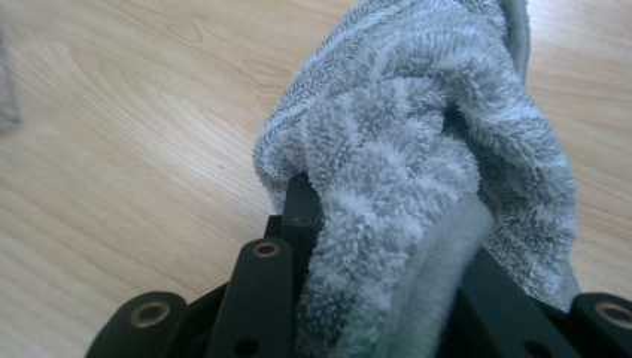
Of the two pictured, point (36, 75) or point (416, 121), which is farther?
point (36, 75)

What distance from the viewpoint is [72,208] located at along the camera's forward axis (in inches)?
7.67

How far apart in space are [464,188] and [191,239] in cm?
15.8

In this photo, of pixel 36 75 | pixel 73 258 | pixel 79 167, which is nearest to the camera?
pixel 73 258

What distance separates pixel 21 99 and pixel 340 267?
271 millimetres

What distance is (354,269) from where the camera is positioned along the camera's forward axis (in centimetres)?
6.9

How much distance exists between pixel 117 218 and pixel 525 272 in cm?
20.4

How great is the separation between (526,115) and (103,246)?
21.2 centimetres

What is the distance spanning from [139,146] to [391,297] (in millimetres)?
198

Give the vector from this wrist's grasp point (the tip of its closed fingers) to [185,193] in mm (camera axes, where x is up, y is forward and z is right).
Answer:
(-2, 84, -88)

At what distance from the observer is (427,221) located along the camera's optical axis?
0.07m

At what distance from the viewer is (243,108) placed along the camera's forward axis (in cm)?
21.6

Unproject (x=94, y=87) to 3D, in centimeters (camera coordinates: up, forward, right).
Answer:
(6.4, 22.6, -15.5)

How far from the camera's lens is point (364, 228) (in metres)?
0.07

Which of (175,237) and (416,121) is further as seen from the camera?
(175,237)

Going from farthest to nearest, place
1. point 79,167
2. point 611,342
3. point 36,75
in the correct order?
point 36,75 > point 79,167 > point 611,342

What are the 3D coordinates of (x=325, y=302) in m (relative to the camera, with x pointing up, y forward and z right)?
(-0.027, 0.071, 0.002)

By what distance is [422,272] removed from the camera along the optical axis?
0.214 feet

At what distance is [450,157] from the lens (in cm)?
7.5

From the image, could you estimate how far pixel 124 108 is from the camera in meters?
0.22

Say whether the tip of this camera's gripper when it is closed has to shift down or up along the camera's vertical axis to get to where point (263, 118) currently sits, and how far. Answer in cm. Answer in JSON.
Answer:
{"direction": "up", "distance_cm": 4.6}

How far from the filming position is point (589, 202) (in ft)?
0.61

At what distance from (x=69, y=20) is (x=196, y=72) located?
11.8cm

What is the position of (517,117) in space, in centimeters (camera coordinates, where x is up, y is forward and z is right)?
(1.5, 7.8, 4.9)

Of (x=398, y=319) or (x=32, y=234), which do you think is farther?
(x=32, y=234)

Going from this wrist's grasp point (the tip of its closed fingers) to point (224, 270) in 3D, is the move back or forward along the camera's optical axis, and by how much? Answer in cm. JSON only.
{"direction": "forward", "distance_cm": 6.7}

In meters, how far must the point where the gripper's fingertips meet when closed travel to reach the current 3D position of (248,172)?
0.10
